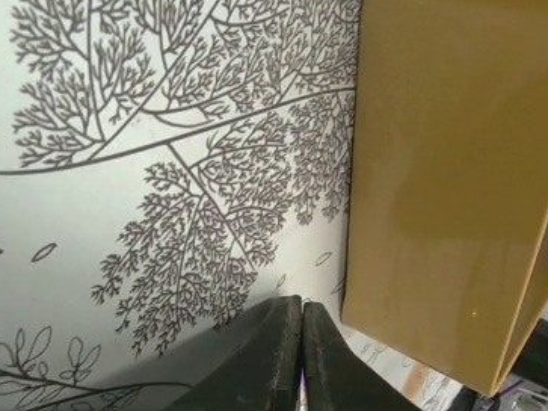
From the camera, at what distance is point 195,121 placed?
102 millimetres

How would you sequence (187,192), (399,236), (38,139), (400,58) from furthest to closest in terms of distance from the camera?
(399,236), (400,58), (187,192), (38,139)

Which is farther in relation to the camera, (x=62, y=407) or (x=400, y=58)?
(x=400, y=58)

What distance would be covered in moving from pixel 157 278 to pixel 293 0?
5.7cm

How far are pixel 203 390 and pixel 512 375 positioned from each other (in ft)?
1.894

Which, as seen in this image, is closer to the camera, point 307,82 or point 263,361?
point 263,361

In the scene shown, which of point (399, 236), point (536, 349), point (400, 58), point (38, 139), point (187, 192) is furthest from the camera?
point (536, 349)

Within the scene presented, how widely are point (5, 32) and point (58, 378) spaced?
0.054 m

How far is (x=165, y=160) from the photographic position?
100mm

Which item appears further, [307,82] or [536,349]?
[536,349]

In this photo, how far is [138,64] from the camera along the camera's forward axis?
0.291 feet

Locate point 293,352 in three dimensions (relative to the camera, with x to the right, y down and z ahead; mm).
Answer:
(4, 27, 107)

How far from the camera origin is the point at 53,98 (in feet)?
0.261

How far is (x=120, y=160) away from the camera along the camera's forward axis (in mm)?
92

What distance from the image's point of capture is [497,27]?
0.376 feet

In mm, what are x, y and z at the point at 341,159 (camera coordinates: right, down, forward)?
(17, -12, 150)

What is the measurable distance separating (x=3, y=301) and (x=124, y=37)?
4.0 centimetres

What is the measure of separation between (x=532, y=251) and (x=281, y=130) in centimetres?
6.1

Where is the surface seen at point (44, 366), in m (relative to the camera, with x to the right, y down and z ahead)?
(-0.036, 0.025, 0.093)

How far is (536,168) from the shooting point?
0.390ft

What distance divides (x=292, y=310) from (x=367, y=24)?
6.6 cm

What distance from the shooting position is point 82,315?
0.096 meters

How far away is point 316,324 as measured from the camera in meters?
0.119
